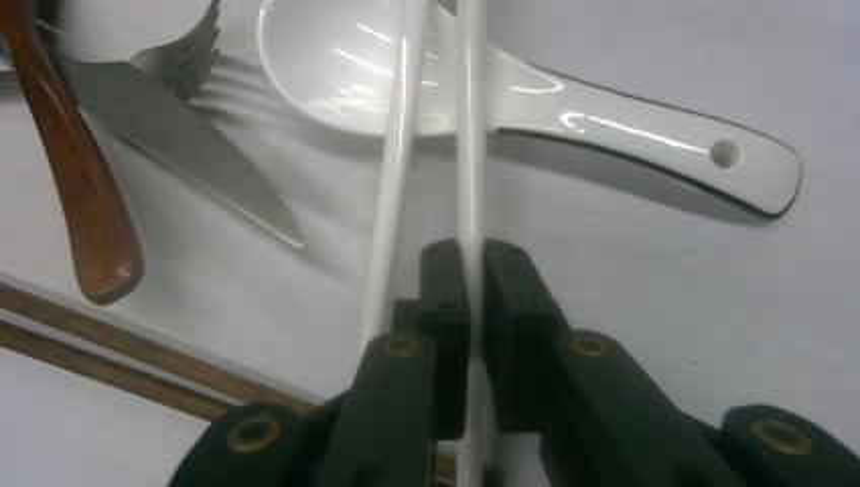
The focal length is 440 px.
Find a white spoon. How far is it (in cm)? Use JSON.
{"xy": [327, 45], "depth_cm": 10.0}
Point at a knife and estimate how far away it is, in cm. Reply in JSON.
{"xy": [118, 94], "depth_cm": 13.6}
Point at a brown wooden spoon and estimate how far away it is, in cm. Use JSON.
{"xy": [102, 238], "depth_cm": 11.6}
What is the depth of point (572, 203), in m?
0.114
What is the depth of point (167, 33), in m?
0.148
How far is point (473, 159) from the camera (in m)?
0.092
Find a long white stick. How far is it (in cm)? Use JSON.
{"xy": [404, 120], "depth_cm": 9.2}
